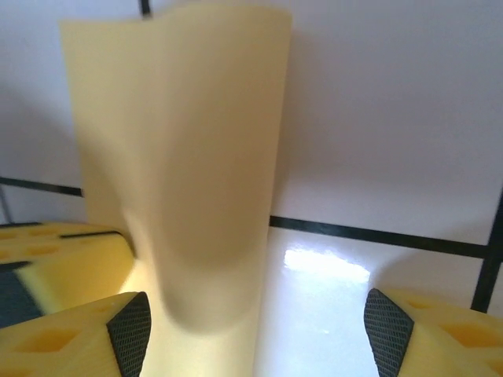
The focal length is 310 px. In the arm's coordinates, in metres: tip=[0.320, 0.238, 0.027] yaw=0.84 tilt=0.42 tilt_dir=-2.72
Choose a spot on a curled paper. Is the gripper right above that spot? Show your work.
Curled paper: at (181, 158)
Spot straight below the gripper: (275, 277)
Offset right in the picture ~ -0.031 m
Offset up in the picture ~ 0.042 m
Picture right, in the arm's axes = (cos(yaw), sin(yaw)) = (cos(0.84), sin(0.84)) = (0.667, 0.745)
Picture up, in the arm's axes = (-sin(yaw), cos(yaw)) = (-0.745, 0.667)
Move = offset right * picture right + offset up * picture up = -0.031 * (0.667, 0.745) + 0.042 * (-0.745, 0.667) = (-0.052, 0.005) m
Goal = tip + move = (0.320, 0.238) + (-0.052, 0.005) = (0.268, 0.243) m
Length of the move = sqrt((-0.052)**2 + 0.005**2) = 0.052 m
Lined up (within 0.02 m)? 0.052 >= 0.02, so no
